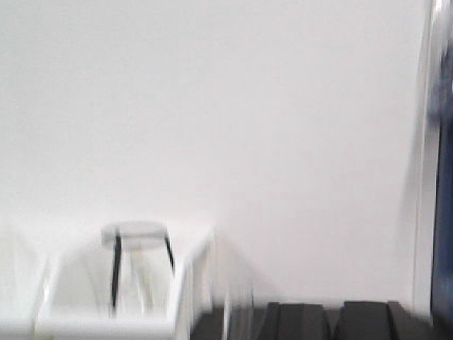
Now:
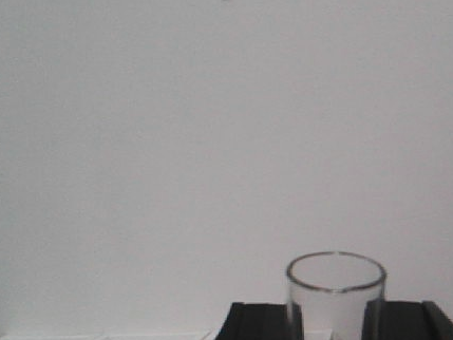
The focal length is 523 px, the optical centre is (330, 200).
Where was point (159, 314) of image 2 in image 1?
[61, 203]
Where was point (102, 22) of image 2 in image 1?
out of view
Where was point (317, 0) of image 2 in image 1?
out of view
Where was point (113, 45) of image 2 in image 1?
out of view
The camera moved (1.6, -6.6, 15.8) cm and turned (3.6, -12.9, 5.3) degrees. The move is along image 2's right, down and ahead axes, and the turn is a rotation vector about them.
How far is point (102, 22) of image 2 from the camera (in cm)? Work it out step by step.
Same point in image 1: out of view, so can't triangulate
Estimated depth ≈ 67.3 cm
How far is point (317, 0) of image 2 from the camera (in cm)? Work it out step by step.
Same point in image 1: out of view, so can't triangulate
Estimated depth ≈ 62.4 cm
